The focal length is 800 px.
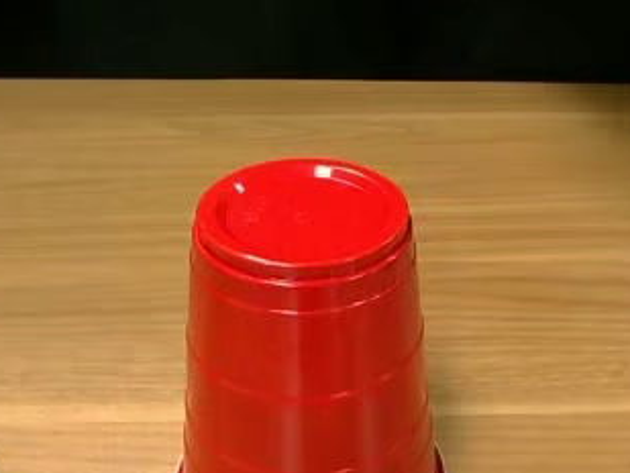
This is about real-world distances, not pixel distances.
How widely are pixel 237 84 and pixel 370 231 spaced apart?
41.2cm

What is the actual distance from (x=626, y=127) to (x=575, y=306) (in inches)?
8.86

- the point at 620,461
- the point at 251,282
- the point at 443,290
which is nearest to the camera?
the point at 251,282

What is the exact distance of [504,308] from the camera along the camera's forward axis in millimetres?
369

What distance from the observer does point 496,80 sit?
0.671 m

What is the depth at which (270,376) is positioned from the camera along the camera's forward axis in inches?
8.58

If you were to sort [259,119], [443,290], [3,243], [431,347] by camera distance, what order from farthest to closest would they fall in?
1. [259,119]
2. [3,243]
3. [443,290]
4. [431,347]

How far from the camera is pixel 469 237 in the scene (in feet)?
1.385

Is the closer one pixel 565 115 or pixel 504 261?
pixel 504 261

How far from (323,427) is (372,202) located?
0.065 meters

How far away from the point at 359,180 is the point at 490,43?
18.16 inches

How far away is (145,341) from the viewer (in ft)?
1.160

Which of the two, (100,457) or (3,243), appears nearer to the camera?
(100,457)

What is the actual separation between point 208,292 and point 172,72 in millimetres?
514

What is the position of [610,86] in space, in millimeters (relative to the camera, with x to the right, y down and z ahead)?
(231, -117, 606)

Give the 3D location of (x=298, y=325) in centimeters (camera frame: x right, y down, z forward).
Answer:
(-0.4, 2.3, 21.1)

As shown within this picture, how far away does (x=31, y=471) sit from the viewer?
0.293 m

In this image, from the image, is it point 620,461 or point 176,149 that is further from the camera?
point 176,149

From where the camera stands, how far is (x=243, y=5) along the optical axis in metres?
0.663

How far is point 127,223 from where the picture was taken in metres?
0.438

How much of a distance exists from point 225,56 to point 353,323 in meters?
0.514

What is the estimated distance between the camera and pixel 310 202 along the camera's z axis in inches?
9.02

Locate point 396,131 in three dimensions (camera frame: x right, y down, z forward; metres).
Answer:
(0.056, -0.071, 0.537)
